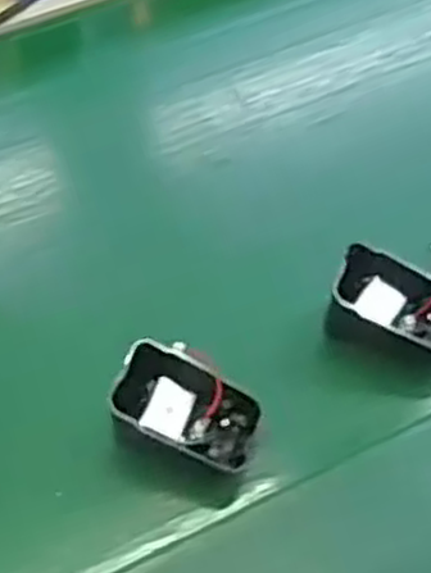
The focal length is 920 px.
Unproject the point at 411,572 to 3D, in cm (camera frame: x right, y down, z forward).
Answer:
(8.4, 12.4, 42.9)

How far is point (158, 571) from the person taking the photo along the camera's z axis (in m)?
0.418

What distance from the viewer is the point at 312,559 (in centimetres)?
43.2

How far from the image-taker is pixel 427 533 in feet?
1.424

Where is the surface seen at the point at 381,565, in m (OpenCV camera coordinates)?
(0.072, 0.123, 0.430)

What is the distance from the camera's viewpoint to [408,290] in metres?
0.501

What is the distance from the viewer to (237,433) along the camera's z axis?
45.1 cm

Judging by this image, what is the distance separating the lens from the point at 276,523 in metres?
0.437

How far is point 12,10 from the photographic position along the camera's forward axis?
0.662m

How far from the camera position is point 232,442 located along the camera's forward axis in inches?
17.73

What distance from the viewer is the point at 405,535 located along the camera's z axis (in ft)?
1.425
